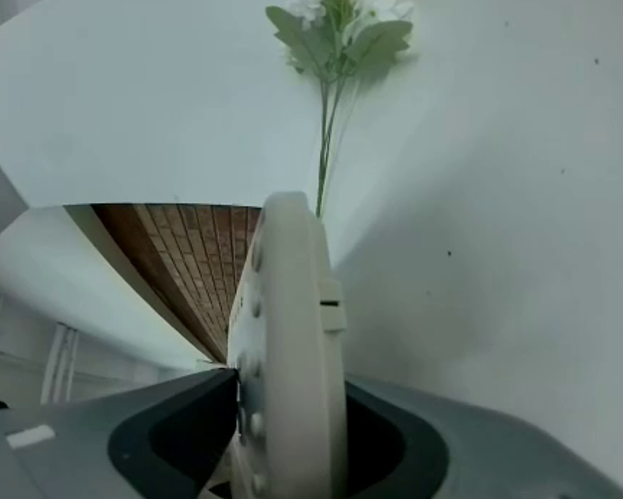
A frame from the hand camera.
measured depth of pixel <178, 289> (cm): 102.8
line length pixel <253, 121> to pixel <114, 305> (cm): 109.3
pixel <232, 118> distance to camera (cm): 27.3
